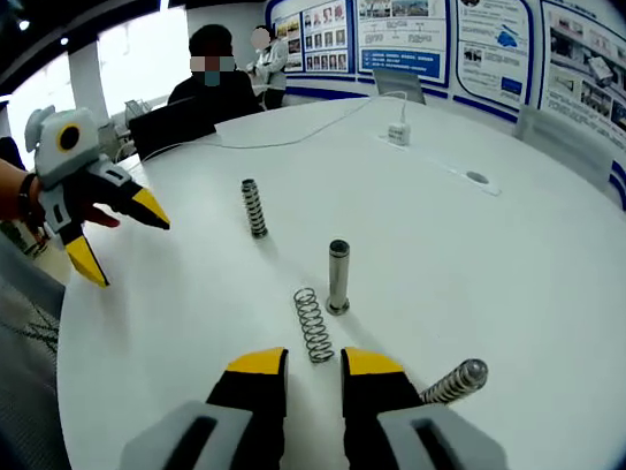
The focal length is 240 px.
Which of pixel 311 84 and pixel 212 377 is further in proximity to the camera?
pixel 311 84

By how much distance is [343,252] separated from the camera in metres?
0.128

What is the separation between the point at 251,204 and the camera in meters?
0.206

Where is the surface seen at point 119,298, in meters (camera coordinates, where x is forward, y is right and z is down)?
(0.170, -0.185, 0.060)

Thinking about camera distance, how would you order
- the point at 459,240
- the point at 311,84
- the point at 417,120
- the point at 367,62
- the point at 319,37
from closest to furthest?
the point at 459,240
the point at 417,120
the point at 367,62
the point at 319,37
the point at 311,84

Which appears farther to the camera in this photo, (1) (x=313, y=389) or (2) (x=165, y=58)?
(2) (x=165, y=58)

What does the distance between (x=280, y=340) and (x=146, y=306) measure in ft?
0.401

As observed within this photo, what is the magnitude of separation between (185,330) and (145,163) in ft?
1.678

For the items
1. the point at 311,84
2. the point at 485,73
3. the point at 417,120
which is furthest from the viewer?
the point at 311,84

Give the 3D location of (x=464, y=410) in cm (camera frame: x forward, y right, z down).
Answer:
(9.6, 9.1, 10.6)

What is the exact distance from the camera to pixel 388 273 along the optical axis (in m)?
0.187

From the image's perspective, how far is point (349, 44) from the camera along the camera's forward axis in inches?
86.98

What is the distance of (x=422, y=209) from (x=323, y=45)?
3396 millimetres

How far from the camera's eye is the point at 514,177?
1.081 feet

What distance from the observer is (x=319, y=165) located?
35.4cm

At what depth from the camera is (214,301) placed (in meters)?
0.173

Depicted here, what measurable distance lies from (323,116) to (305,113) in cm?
7.9

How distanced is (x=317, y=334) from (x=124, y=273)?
0.677 ft

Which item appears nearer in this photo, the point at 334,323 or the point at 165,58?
the point at 334,323

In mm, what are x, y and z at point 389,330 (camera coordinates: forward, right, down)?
(149, 51, 64)

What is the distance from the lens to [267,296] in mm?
176

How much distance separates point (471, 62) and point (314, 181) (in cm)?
206.9

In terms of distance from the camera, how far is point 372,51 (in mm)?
2026
